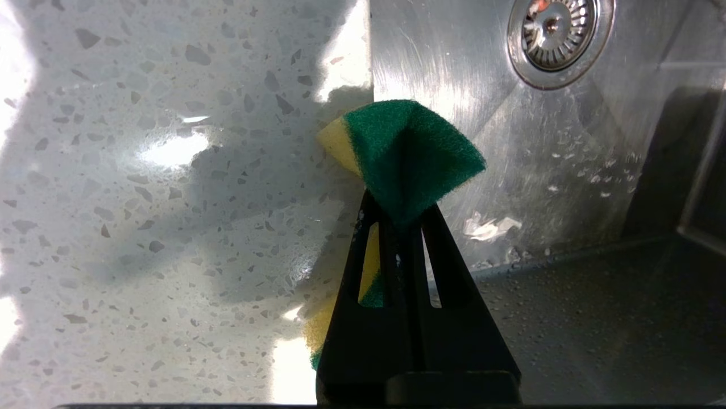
Give the range difference of the spot at (636, 31) relative to the green-and-yellow sponge seen at (405, 153). Answer in cm. 27.5 cm
What depth does the camera see the spot at (679, 149) at (cm)? 45.0 cm
Give the depth of the spot at (13, 252) relative to the camera. Answer in cm. 10.3 cm
Tell me how far into the scene the spot at (398, 123) sits, measured from the camera. Answer in cm. 10.9 cm
Is it more than 17 cm from the camera to the spot at (11, 322)? Return a boolean. False
From where this photo was taken, how far away is the spot at (465, 66) (cm)? 35.4 cm
Depth of the spot at (506, 68) from the viewer (cm)? 36.4 cm
